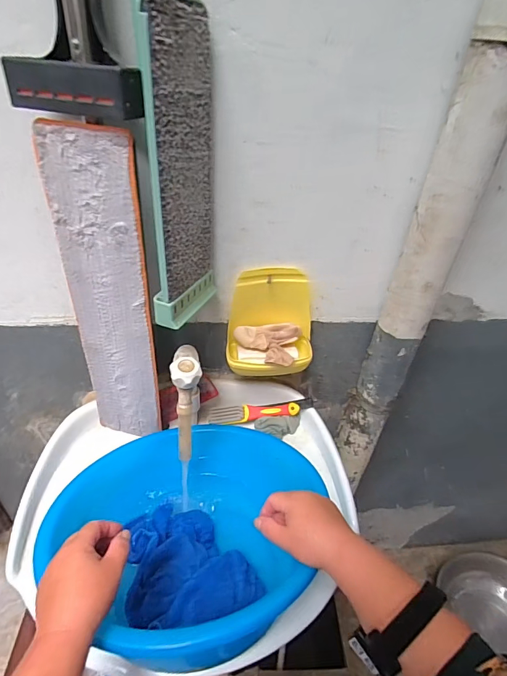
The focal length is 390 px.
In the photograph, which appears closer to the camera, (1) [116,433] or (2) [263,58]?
(2) [263,58]

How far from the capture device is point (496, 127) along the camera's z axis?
1.433 feet

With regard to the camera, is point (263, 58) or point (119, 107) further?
point (263, 58)

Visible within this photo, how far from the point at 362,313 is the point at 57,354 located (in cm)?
54.1

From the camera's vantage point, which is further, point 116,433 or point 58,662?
point 116,433

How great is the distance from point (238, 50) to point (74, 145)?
215 millimetres

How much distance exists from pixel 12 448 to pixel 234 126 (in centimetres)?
75.2

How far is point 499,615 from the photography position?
1117 mm

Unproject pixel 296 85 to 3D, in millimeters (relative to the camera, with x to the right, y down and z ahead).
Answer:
(53, -307, 472)

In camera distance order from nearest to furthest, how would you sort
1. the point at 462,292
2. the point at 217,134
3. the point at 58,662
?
1. the point at 58,662
2. the point at 217,134
3. the point at 462,292

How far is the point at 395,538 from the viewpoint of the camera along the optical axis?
4.003ft

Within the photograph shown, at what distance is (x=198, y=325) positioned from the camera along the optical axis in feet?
2.209

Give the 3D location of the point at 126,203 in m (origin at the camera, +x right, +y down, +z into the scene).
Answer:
(-0.146, -0.155, 0.447)

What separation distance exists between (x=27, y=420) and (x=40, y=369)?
0.444ft

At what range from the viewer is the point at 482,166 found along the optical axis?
0.466m

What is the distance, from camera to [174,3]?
0.356 m

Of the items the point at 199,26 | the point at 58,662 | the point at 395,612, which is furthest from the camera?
the point at 199,26

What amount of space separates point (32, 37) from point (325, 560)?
2.054 feet

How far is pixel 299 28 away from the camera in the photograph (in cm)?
43.7

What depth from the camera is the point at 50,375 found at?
27.92 inches

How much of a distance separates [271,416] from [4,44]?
617mm

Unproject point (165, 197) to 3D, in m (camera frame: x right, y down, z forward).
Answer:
(-0.098, -0.156, 0.431)

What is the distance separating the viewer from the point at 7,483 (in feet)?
2.802
